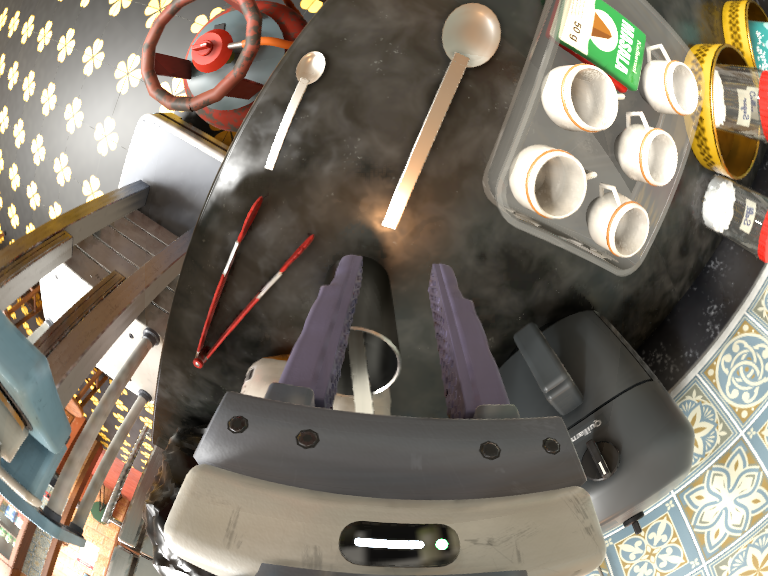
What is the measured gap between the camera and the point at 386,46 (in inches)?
8.75

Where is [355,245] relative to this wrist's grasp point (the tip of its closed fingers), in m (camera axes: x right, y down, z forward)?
(-0.037, -0.037, 0.156)

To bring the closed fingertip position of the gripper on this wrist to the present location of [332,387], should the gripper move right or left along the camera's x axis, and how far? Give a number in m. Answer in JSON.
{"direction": "left", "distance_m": 0.022}

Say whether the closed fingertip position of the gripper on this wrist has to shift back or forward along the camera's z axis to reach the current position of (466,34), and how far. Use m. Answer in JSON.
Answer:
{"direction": "forward", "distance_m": 0.046}

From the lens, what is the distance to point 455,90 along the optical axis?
0.240 meters

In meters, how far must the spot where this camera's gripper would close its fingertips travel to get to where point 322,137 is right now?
0.181

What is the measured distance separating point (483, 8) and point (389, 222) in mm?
248

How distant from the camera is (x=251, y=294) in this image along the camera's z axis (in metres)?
0.350

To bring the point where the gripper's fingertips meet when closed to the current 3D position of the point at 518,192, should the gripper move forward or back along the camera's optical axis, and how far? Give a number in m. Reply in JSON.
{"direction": "forward", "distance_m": 0.089}

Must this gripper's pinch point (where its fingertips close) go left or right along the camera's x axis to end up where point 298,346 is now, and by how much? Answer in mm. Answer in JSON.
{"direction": "left", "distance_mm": 34}

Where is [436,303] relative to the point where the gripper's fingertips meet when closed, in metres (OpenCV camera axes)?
(0.018, 0.015, -0.027)

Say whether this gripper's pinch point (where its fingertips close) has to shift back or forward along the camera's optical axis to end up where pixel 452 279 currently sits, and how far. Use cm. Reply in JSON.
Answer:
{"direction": "back", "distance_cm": 2.1}

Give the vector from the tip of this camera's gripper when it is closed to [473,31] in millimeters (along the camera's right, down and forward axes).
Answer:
(80, -239, 43)

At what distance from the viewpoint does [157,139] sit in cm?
69.9

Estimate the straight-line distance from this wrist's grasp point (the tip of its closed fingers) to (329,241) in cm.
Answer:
17.1

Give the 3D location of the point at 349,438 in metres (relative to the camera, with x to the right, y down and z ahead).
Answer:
(-0.007, 0.030, 0.055)

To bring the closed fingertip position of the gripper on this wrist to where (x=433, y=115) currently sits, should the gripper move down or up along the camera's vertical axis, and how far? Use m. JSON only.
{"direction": "up", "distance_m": 0.155}

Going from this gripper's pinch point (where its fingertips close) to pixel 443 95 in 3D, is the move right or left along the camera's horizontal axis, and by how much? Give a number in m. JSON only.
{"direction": "right", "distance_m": 0.049}
